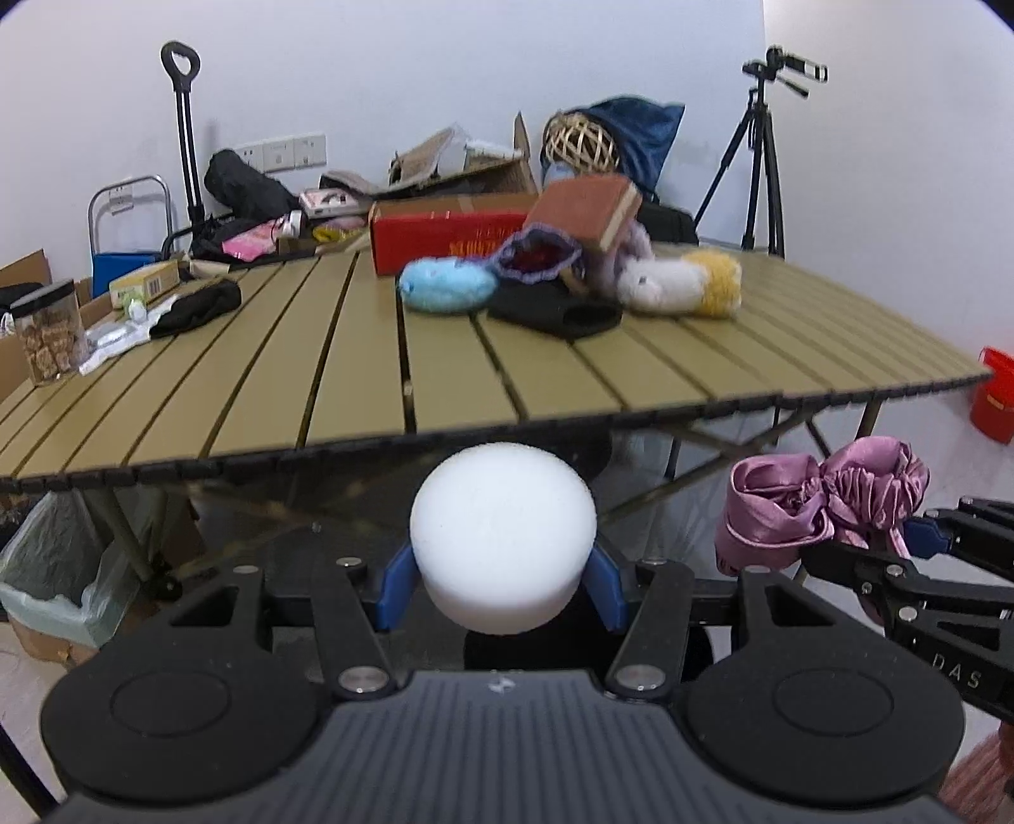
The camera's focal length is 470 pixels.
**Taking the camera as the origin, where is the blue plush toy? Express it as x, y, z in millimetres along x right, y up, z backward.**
[-47, 114, -380]

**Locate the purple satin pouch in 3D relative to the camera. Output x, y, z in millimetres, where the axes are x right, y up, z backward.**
[124, -33, -156]

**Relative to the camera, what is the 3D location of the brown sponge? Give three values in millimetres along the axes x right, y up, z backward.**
[73, 189, -383]

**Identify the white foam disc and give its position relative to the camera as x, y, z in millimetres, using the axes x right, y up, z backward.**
[0, -31, -128]

